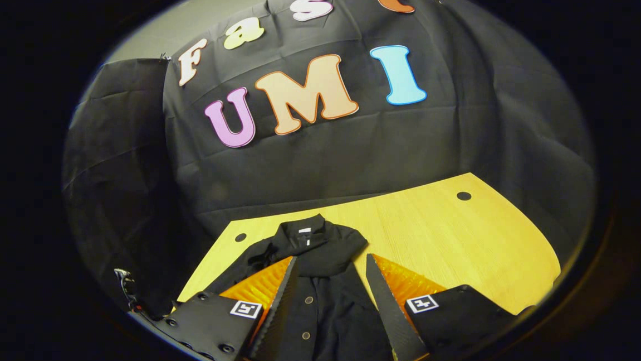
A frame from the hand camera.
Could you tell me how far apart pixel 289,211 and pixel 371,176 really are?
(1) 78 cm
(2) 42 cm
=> 2
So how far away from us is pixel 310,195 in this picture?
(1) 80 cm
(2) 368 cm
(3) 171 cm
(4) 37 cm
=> 1
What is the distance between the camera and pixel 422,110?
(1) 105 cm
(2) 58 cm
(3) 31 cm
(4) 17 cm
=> 2
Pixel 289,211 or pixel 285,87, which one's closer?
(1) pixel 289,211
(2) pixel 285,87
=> 2
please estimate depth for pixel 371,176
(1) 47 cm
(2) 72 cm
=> 2
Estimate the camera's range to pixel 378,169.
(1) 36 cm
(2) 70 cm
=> 2
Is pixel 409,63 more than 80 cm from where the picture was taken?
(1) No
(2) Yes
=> 1
